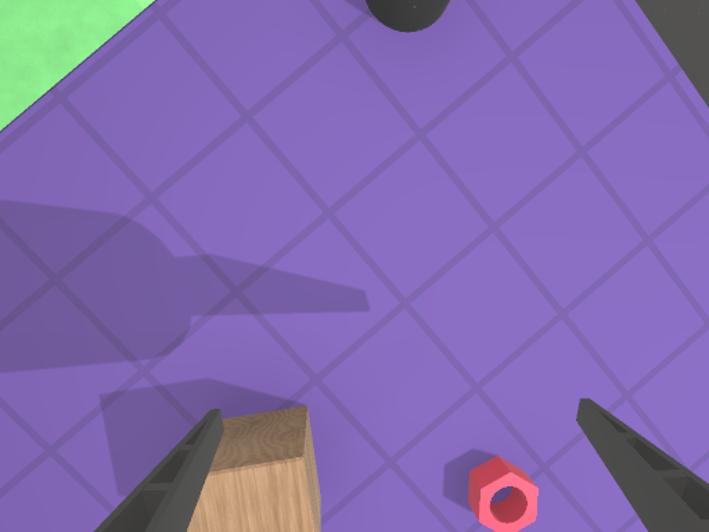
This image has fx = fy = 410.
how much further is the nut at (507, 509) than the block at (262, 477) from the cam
The nut at (507, 509) is more remote from the camera than the block at (262, 477) by 4.9 centimeters.
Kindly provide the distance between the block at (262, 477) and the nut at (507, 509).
A string stretched from the block at (262, 477) to the nut at (507, 509) would measure 11.8 centimeters.
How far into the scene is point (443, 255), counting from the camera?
The camera is separated from point (443, 255) by 18.1 centimeters.
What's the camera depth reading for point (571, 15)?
The depth of point (571, 15) is 17.7 centimeters.
